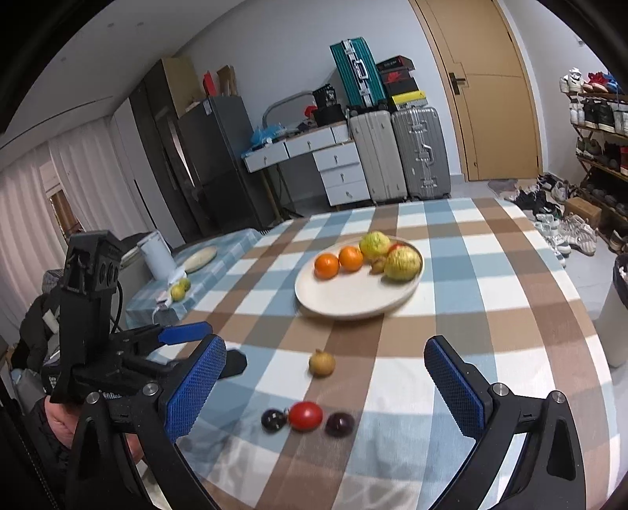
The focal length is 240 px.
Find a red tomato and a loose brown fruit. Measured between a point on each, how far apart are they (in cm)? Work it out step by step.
Red tomato: pixel (305, 416), depth ~ 18.9 cm
Loose brown fruit: pixel (322, 364), depth ~ 24.3 cm
Offset across the image ~ 3.6 cm
Depth offset = 24.3 - 18.9 = 5.4 cm
Straight-line distance = sqrt(offset across the image**2 + depth offset**2) = sqrt(3.6**2 + 5.4**2) = 6.5 cm
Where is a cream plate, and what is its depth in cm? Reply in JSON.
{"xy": [345, 300], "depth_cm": 34.7}
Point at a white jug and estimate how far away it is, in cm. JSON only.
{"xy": [155, 255], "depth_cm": 98.3}
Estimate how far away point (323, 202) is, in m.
2.408
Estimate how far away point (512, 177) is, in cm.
179.4
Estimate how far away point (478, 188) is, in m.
1.813
